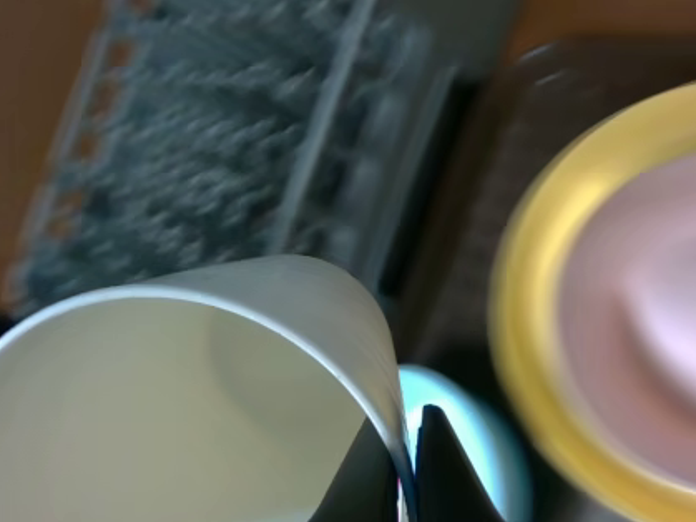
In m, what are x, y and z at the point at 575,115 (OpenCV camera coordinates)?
(0.123, -0.078, 0.279)

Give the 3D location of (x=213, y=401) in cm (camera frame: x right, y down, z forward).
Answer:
(-3.6, 3.8, 14.9)

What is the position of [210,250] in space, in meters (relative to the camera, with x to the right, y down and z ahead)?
(-0.128, -0.010, 0.521)

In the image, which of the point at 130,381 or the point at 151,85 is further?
the point at 151,85

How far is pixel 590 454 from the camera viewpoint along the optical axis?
23.0 cm

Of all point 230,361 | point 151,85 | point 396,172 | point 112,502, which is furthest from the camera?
point 151,85

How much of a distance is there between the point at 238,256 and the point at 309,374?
1.126 feet

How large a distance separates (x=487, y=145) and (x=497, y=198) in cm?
3.5

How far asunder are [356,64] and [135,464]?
0.714 feet

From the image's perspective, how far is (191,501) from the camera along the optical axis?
0.135m

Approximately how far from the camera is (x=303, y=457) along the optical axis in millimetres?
151

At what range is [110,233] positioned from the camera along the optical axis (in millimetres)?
634

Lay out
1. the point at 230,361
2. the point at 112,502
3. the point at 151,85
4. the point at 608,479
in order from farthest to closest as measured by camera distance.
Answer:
the point at 151,85 > the point at 608,479 > the point at 230,361 > the point at 112,502

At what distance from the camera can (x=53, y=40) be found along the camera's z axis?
764mm

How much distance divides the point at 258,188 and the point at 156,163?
212mm

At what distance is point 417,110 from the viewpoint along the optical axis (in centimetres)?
30.9

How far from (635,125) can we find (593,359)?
11.0 centimetres

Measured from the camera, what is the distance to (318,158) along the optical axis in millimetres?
282

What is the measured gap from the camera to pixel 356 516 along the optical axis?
63 mm

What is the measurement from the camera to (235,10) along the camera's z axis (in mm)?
483

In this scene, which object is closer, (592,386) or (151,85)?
(592,386)

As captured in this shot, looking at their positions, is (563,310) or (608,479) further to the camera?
(563,310)

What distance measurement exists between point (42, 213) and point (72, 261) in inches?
2.87
